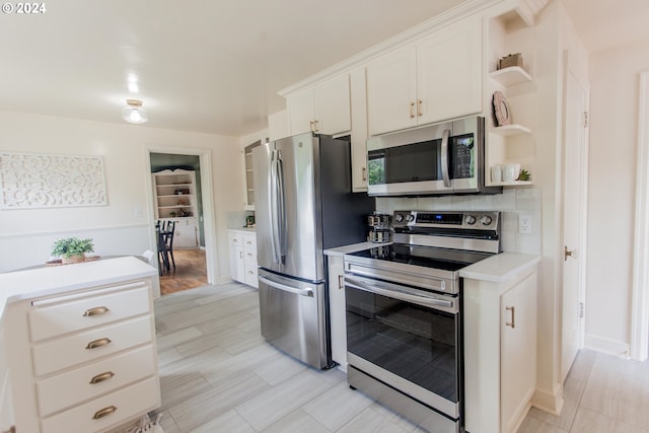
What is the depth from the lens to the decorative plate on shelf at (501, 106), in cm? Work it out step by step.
Edges: (496, 91), (505, 125)
Physical size across the line of sight: about 20.6 cm
Size in the image = sqrt((505 - 496)^2 + (125 - 91)^2) = 35 px
Focal length: about 310 px
Distance = focal length * physical size / size in the image = 310 * 20.6 / 35 = 182.5 cm
